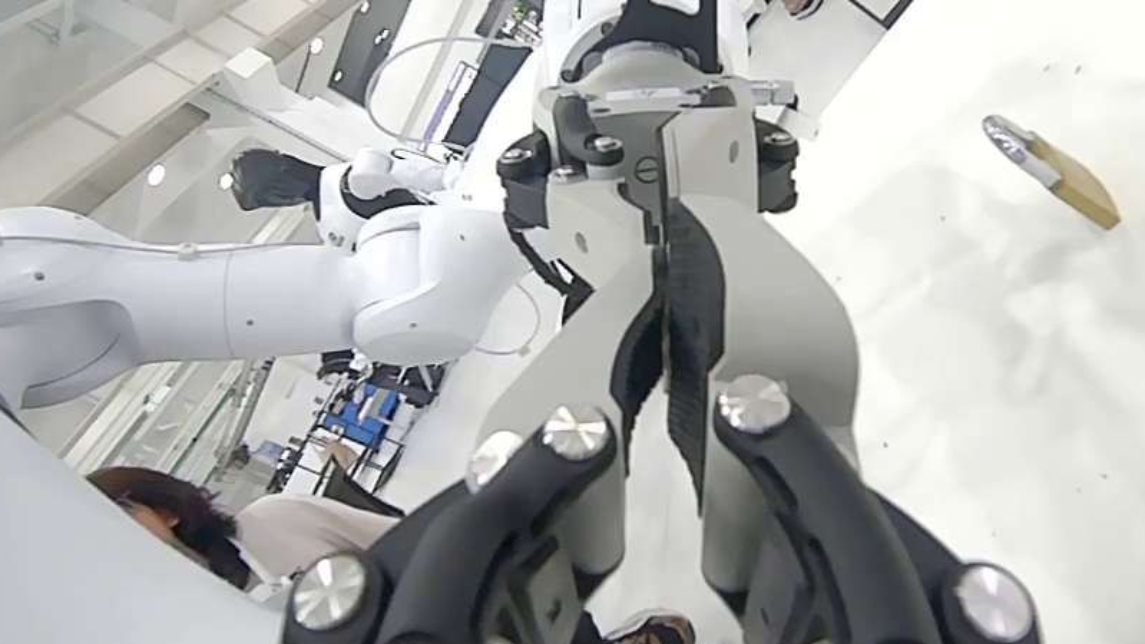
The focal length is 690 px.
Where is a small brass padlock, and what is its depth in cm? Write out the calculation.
Position in the image: (1061, 172)
Opposite edges: (986, 116), (1119, 220)
Size in pixels = √((1119 - 986)² + (220 - 116)²) = 169 px
Actual size ≈ 6.9 cm
Distance = focal length × actual size / size in pixels = 690 × 6.9 / 169 = 28.2 cm
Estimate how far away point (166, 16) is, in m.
4.84
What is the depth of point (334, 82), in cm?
619.6
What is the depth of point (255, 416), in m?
5.12
